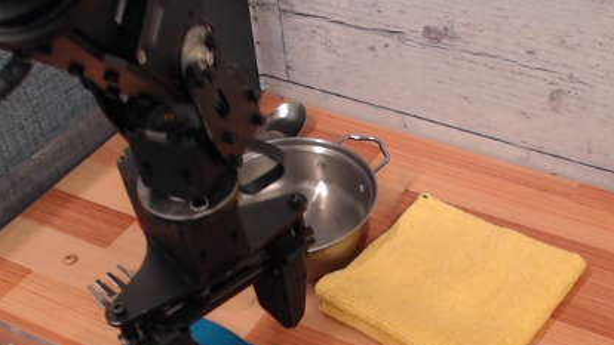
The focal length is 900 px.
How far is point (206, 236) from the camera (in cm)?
36.8
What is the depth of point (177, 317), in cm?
39.4
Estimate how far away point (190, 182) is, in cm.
34.2
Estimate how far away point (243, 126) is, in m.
0.348
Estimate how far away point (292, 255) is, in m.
0.412
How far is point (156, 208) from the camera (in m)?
0.349
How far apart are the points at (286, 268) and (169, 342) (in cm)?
6.3
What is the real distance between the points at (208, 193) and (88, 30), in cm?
10.2
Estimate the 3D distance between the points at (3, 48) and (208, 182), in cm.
9.2
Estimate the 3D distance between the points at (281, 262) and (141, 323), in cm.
6.7
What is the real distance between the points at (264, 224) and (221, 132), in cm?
8.0
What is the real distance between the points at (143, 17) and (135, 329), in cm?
15.6
